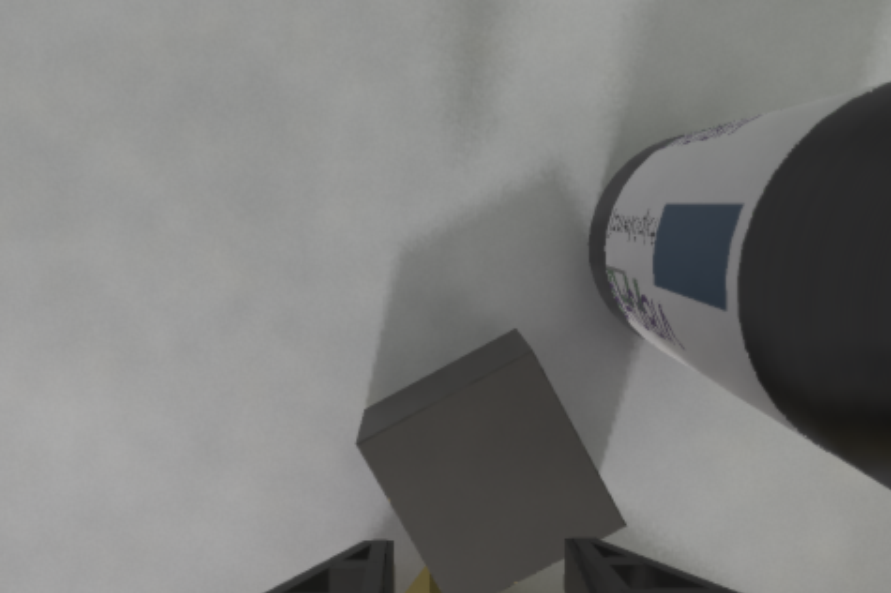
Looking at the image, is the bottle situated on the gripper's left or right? Right.
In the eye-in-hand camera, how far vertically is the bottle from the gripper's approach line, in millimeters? 52mm up.
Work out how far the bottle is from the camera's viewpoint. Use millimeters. 67mm.
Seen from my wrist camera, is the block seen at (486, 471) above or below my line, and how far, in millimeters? 6mm up.
